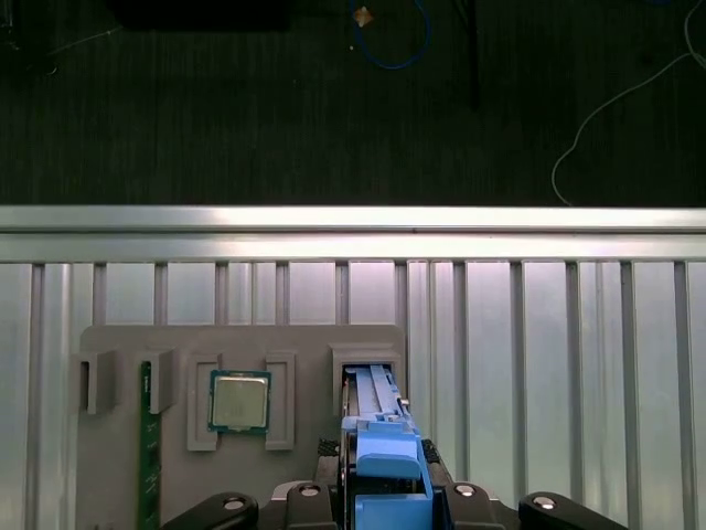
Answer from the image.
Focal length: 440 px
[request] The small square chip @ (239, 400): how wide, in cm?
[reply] 3.6 cm.
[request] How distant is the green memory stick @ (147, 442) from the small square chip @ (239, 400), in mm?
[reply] 58 mm.
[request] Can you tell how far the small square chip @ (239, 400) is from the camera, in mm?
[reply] 265 mm.
